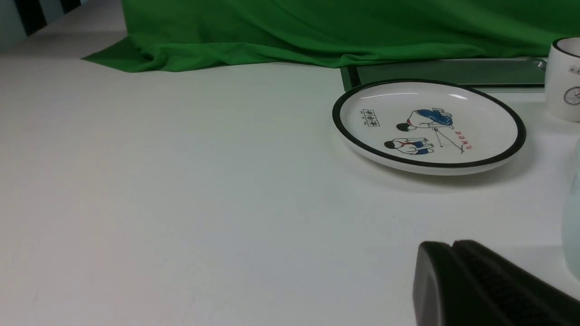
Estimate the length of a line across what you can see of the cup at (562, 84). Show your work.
Physical span ~ 8.7 cm
Opposite edges: (562, 38), (562, 119)
Apparent span = 119 - 38 = 81 px
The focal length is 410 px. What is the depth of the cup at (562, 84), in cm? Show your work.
Distance from the camera = focal length * physical span / apparent span = 410 * 8.7 / 81 = 44.0 cm
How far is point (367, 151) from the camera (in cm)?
36.8
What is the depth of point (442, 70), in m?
0.57
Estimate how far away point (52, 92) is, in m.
0.54
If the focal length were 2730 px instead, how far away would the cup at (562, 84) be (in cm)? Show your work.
Distance from the camera = focal length * physical span / apparent span = 2730 * 8.7 / 81 = 293.2 cm
